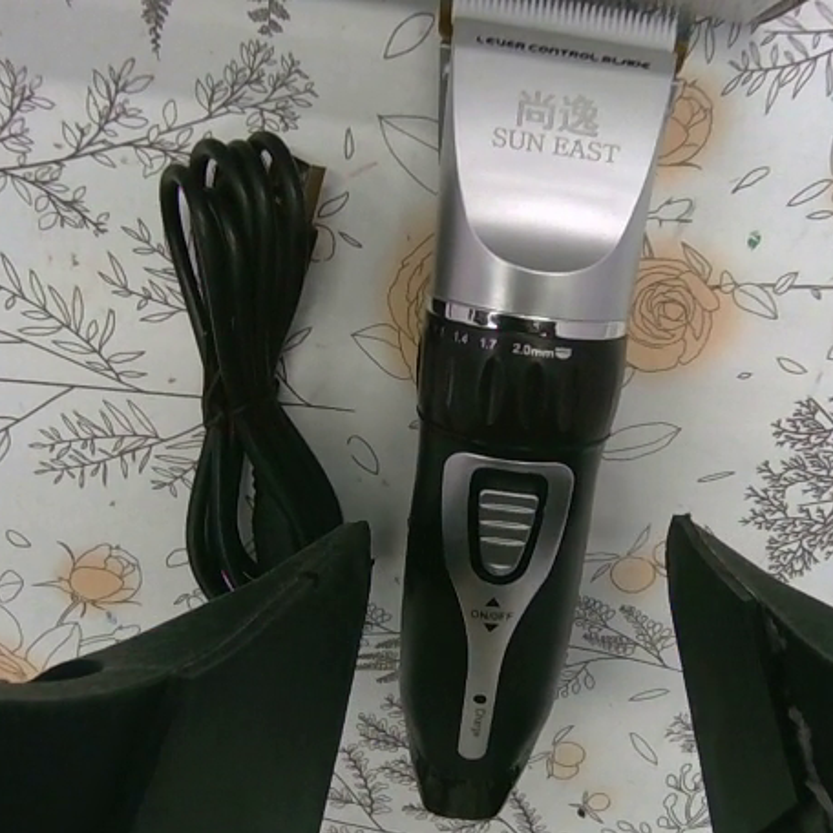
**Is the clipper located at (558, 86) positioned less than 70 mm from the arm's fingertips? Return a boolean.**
False

